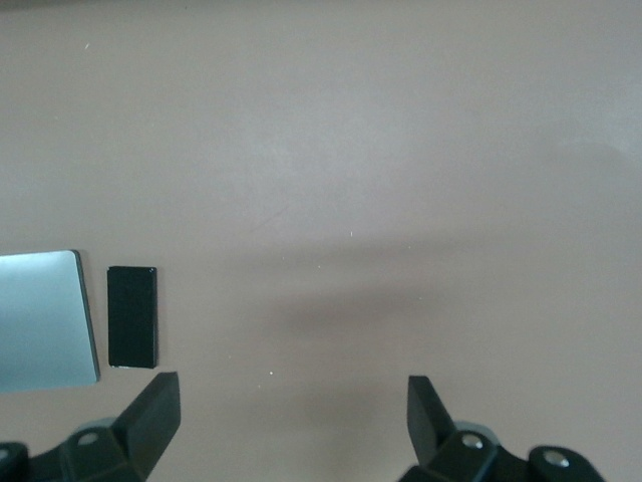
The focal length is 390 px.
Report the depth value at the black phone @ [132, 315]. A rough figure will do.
That's 58 cm.
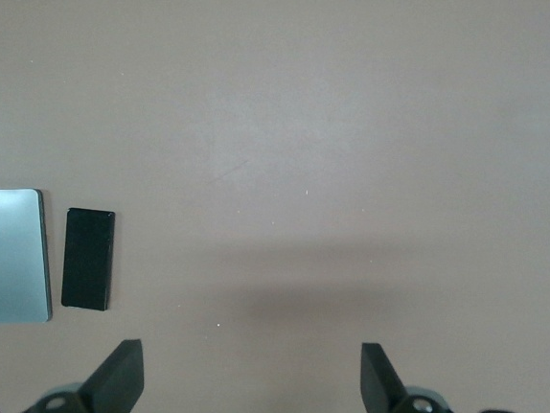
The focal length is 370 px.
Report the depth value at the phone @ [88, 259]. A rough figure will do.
That's 57 cm.
